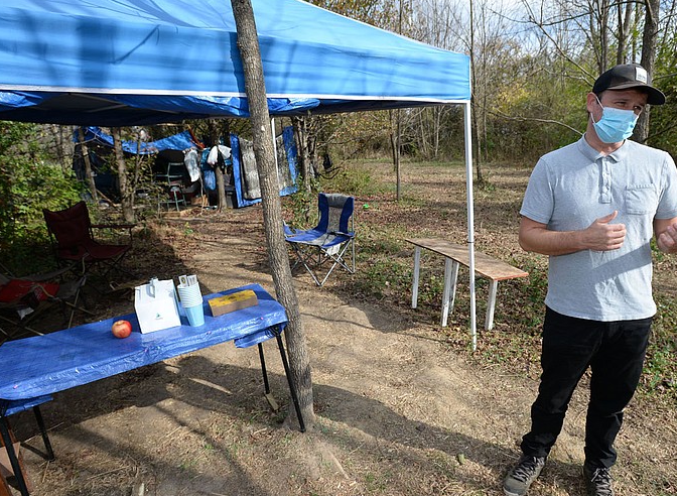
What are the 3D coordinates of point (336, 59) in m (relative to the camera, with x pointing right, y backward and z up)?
(-0.01, -2.67, 1.21)

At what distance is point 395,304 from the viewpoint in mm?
4535

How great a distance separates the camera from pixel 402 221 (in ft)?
28.4

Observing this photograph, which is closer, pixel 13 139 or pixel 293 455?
pixel 293 455

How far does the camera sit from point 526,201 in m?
1.84

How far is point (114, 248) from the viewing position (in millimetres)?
5331

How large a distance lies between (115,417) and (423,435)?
2.15 metres

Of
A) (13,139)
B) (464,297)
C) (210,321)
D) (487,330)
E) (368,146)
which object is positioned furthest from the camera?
(368,146)

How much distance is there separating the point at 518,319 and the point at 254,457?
112 inches

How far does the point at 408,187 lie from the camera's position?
1340 centimetres

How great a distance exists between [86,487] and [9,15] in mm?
2429

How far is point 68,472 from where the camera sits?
2367 millimetres

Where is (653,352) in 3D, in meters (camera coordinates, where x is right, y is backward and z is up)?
(2.53, -3.28, -0.84)

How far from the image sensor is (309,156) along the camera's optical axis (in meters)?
11.5

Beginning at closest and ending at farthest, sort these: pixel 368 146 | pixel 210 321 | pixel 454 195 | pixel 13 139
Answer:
1. pixel 210 321
2. pixel 13 139
3. pixel 454 195
4. pixel 368 146

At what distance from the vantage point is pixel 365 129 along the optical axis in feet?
38.2

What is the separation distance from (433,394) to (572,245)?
5.54 ft

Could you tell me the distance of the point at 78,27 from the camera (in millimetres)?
1944

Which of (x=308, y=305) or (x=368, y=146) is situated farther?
(x=368, y=146)

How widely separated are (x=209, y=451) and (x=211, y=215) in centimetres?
878

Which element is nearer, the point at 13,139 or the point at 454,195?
the point at 13,139

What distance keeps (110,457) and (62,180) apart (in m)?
6.11

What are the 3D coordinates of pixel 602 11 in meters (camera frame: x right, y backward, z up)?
(3.42, -5.41, 3.05)
